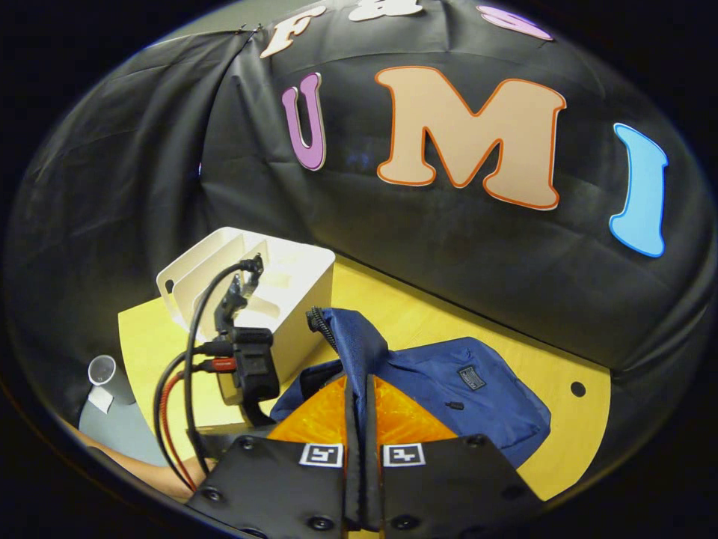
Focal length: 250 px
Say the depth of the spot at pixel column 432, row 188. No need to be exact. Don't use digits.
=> Forty-three centimetres.
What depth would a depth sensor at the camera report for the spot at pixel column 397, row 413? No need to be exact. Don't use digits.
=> Nine centimetres.
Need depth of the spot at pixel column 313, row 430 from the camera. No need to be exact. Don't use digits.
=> Eight centimetres.
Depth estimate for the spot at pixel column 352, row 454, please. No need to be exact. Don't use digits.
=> Six centimetres.
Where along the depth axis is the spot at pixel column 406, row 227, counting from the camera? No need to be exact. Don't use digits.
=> Fifty-three centimetres.
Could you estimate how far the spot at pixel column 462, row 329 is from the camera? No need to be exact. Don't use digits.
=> Fifty-two centimetres.
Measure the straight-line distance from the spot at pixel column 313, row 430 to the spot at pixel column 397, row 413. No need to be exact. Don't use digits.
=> Four centimetres.
